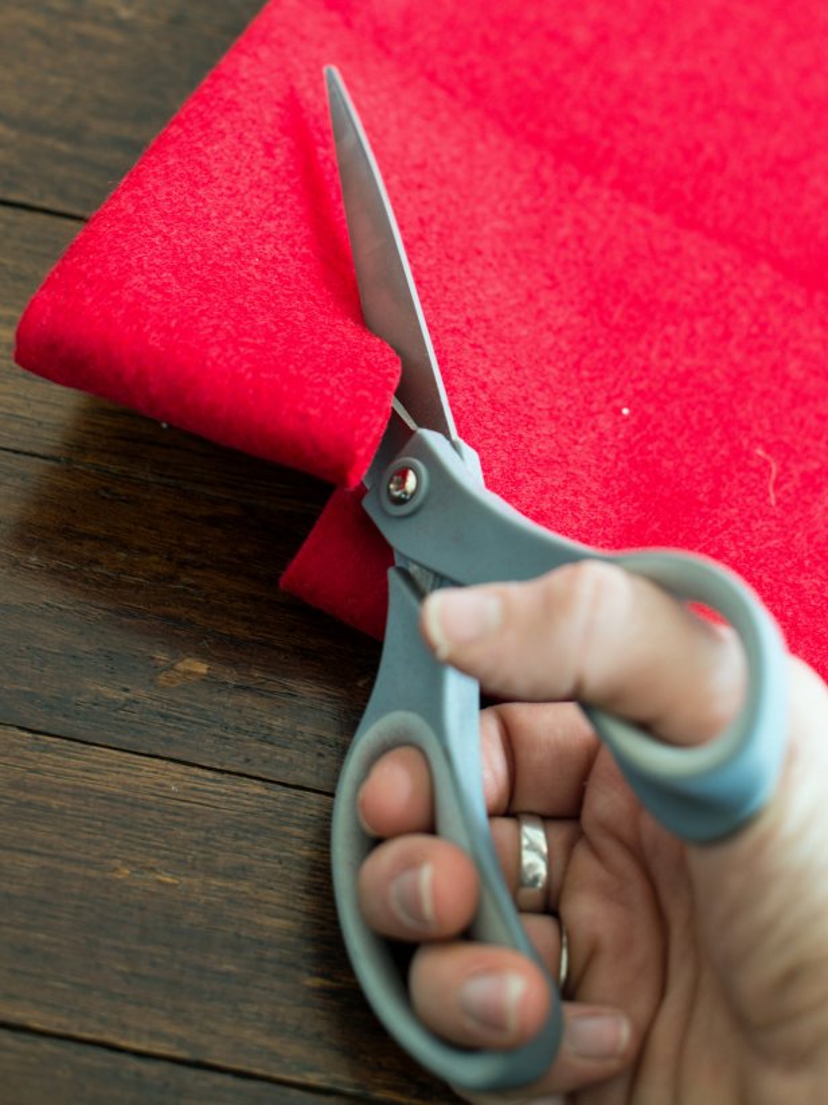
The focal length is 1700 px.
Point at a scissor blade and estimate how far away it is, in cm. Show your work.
Pixel: (385, 268)
Opposite edges: (328, 66), (433, 429)
Apparent span = √((433 − 328)² + (429 − 66)²) = 378 px
Physical span ≈ 8.0 cm
Distance = focal length × physical span / apparent span = 1700 × 8.0 / 378 = 36.0 cm
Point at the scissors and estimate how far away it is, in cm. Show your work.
Pixel: (446, 697)
Opposite edges: (334, 75), (551, 1059)
Apparent span = √((551 − 334)² + (1059 − 75)²) = 1008 px
Physical span ≈ 18.5 cm
Distance = focal length × physical span / apparent span = 1700 × 18.5 / 1008 = 31.2 cm
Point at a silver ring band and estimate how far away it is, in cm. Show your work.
Pixel: (532, 865)
Opposite edges: (531, 813), (534, 912)
Apparent span = √((534 − 531)² + (912 − 813)²) = 99 px
Physical span ≈ 1.9 cm
Distance = focal length × physical span / apparent span = 1700 × 1.9 / 99 = 32.6 cm
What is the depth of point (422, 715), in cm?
31.6
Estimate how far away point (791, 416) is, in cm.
38.6
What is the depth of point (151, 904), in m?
0.326
